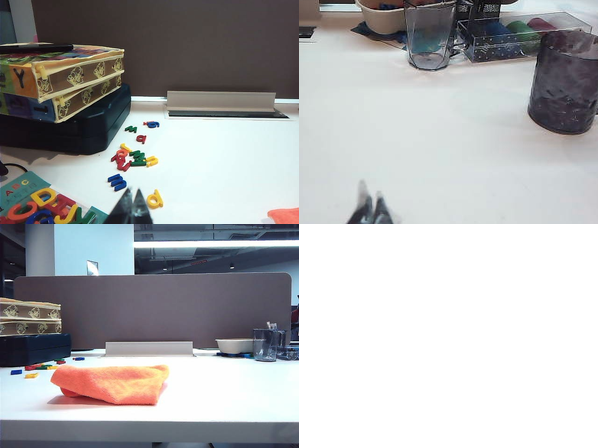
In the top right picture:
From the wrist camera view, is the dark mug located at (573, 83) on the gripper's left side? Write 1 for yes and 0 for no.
0

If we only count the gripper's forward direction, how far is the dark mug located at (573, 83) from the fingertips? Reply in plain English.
Estimated 24.7 cm.

